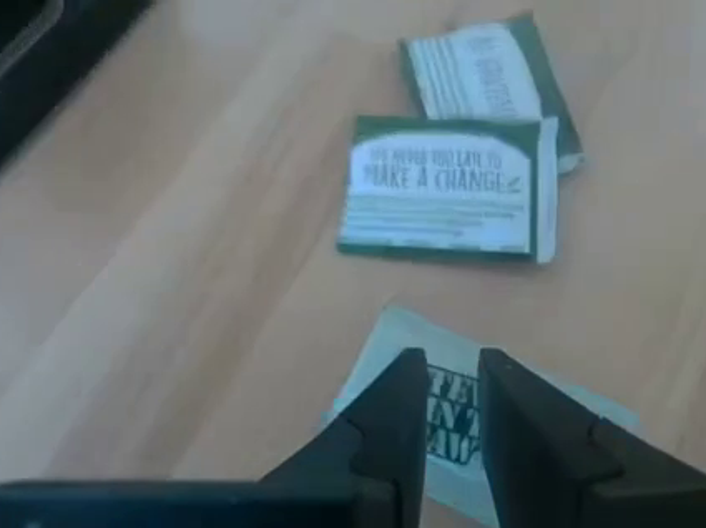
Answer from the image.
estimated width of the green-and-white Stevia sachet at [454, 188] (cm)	5.1
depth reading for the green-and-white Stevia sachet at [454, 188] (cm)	13.3
